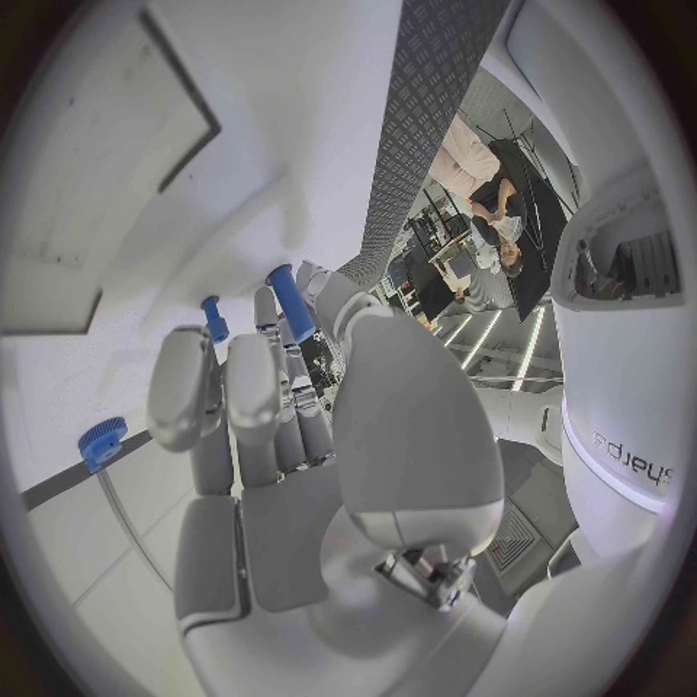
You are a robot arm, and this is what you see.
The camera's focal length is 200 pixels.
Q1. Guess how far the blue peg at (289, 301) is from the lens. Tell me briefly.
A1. Its depth is about 0.125 m.

